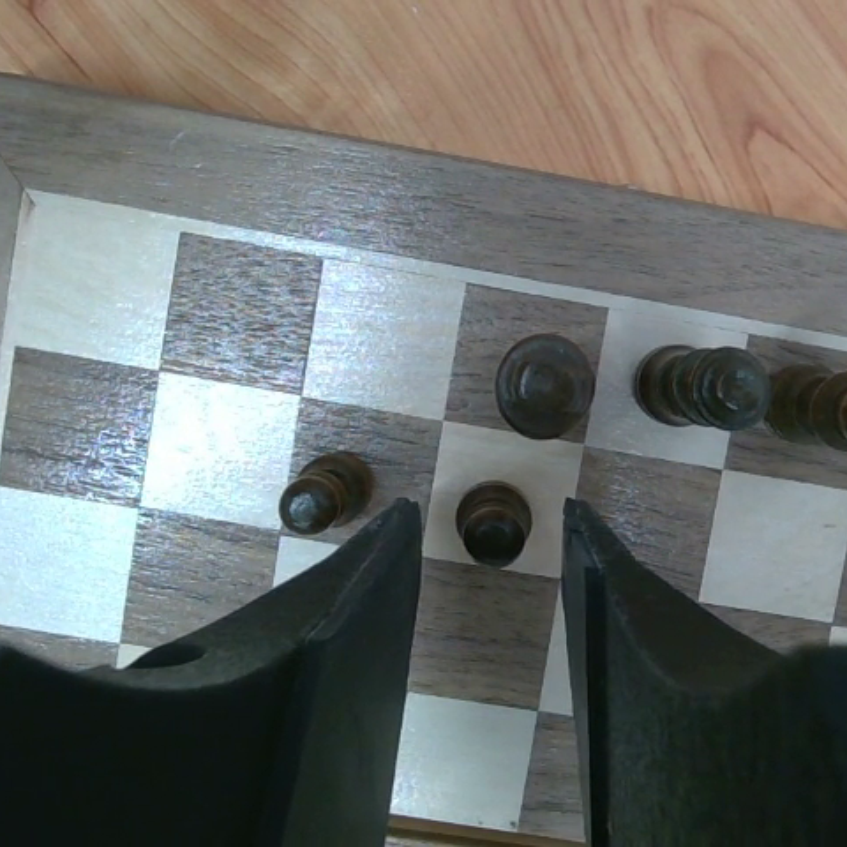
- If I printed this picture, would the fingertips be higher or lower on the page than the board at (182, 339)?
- lower
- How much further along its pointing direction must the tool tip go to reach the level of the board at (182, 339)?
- around 3.5 cm
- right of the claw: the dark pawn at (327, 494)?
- nope
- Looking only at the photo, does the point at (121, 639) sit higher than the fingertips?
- nope
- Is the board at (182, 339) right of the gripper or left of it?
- left
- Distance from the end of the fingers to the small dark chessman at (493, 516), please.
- around 0.1 cm
